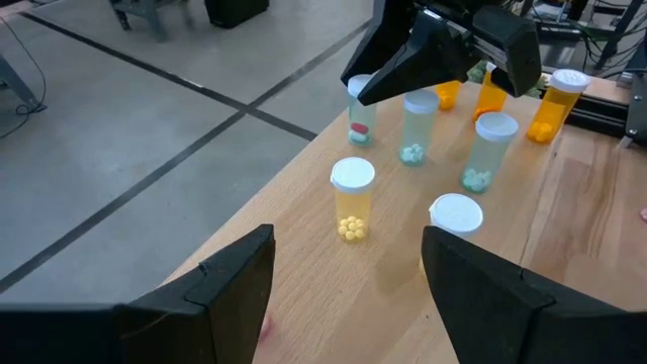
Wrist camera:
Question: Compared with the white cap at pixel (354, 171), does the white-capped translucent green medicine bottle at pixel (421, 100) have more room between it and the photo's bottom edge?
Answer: yes

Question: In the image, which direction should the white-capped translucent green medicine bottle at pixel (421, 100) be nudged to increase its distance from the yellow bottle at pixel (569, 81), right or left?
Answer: left

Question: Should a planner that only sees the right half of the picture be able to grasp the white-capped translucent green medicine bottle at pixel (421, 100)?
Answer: yes

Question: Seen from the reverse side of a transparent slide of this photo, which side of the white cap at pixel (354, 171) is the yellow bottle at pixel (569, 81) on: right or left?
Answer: left

